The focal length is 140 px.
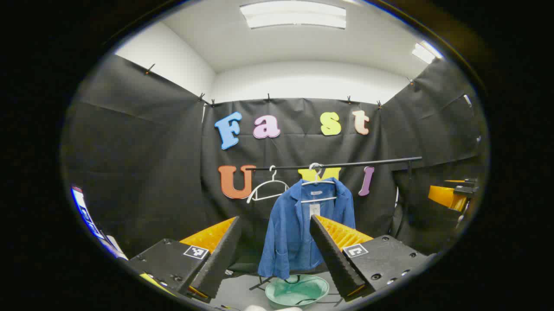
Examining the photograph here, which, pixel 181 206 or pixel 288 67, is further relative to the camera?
pixel 288 67

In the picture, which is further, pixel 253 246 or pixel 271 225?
pixel 253 246

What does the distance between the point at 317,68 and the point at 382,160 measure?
1717mm

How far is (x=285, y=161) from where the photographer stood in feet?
3.403

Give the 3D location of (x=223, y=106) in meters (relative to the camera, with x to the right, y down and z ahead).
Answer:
(-0.477, -0.543, 1.093)

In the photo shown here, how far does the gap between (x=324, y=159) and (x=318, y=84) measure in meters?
1.254

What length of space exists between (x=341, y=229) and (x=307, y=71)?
7.167 feet

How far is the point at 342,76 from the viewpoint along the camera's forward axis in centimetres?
143.0

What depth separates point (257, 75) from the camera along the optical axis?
1658 mm

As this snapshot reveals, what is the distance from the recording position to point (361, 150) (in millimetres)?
960

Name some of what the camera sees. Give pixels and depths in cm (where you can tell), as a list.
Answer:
- blue jacket [298,224]: 53.4 cm
- empty white hanger [267,190]
- black rail [342,165]
- low green hamper [297,290]

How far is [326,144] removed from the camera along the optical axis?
1042 mm

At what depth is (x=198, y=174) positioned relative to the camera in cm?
93.9

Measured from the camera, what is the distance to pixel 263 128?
1.069m

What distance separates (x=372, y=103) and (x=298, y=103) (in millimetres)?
712

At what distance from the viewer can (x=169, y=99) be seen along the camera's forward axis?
0.706 m

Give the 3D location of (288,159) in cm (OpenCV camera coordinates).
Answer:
(8.9, 0.3, 104.5)

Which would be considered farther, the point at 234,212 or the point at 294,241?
the point at 234,212
